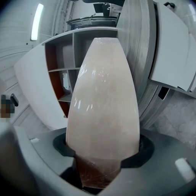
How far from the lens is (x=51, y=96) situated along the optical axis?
28.99 inches

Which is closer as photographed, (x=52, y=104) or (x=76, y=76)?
(x=76, y=76)

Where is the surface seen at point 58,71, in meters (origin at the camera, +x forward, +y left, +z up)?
(0.520, 0.419, 0.277)

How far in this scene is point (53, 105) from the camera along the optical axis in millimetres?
851

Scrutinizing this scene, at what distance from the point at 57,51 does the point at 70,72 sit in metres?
0.296

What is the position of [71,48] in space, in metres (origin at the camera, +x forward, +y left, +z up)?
(0.394, 0.238, 0.431)

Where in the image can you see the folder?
(104, 99)

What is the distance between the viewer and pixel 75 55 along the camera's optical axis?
13.46 inches

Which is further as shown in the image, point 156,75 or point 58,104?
point 58,104

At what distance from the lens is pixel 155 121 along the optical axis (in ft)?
1.306

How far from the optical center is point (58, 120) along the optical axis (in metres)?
1.124

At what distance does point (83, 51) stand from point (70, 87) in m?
0.321

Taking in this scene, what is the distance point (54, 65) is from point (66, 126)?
1.325 metres

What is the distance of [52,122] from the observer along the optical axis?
1.283 meters

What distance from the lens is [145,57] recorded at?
54 millimetres

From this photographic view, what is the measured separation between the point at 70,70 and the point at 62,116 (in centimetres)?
90.0

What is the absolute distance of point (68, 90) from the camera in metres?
0.652

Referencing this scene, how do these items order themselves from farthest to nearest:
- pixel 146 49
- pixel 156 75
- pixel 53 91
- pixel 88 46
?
1. pixel 53 91
2. pixel 88 46
3. pixel 156 75
4. pixel 146 49
